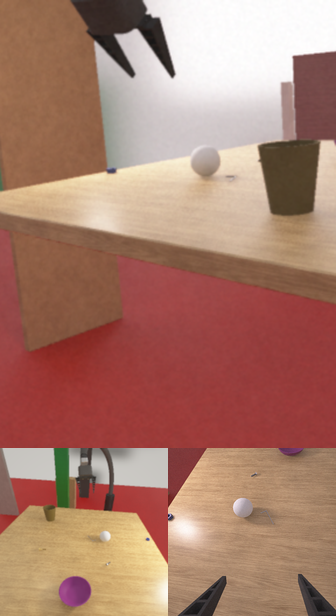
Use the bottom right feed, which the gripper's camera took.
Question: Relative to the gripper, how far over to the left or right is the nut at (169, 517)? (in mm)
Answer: left by 310

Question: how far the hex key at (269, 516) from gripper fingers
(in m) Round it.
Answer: 0.27

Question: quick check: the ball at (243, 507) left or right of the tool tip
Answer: left

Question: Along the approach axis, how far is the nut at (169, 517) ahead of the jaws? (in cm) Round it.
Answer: 30

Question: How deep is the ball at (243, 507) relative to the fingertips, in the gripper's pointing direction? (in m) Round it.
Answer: 0.24

